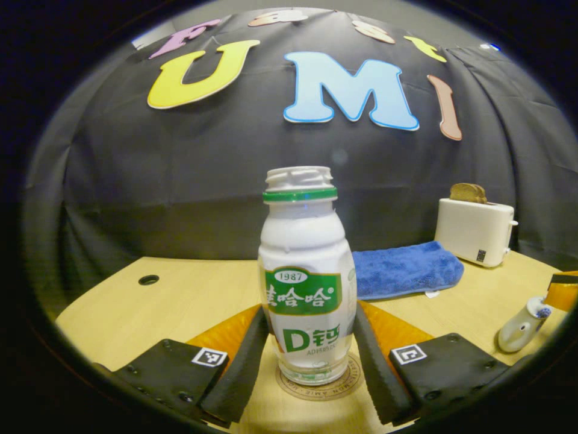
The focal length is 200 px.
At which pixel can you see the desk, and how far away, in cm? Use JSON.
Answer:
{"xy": [185, 295], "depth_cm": 31.1}

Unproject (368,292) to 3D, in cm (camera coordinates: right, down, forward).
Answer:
(12.5, 13.7, 26.9)

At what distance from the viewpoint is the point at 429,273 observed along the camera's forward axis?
26.6 centimetres

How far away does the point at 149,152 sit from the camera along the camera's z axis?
15.36 inches

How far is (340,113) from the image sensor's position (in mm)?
401

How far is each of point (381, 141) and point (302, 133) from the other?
0.20 m

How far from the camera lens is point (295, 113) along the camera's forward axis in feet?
1.30

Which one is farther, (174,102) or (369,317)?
(174,102)

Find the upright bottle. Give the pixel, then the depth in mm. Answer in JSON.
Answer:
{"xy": [307, 275], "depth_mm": 88}

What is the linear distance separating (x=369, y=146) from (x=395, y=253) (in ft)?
0.98

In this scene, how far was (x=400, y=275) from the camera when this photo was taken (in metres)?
0.28

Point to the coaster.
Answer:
(323, 390)

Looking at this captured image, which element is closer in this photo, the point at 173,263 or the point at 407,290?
the point at 407,290

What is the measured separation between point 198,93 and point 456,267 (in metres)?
0.77

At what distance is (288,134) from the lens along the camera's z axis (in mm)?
407

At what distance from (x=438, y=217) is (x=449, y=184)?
13.5cm

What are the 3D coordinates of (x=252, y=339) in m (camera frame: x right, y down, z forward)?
(-0.023, 0.080, 0.089)

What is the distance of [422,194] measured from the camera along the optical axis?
0.44m

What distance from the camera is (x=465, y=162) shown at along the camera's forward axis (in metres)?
0.44

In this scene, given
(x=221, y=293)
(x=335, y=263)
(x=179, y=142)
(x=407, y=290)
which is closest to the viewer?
(x=335, y=263)
